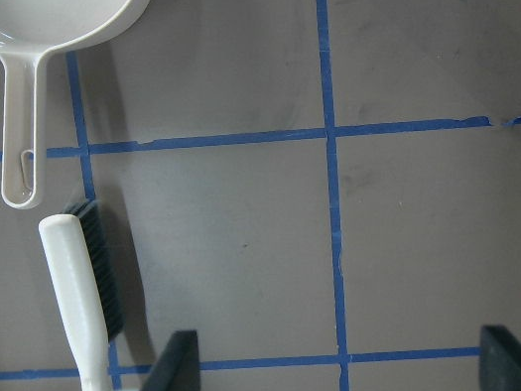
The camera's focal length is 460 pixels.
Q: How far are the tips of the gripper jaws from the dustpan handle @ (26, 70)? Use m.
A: The dustpan handle @ (26, 70) is 0.365 meters away.
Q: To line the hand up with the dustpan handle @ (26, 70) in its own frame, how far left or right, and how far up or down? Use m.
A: Move the gripper 0.247 meters left and 0.121 meters up.
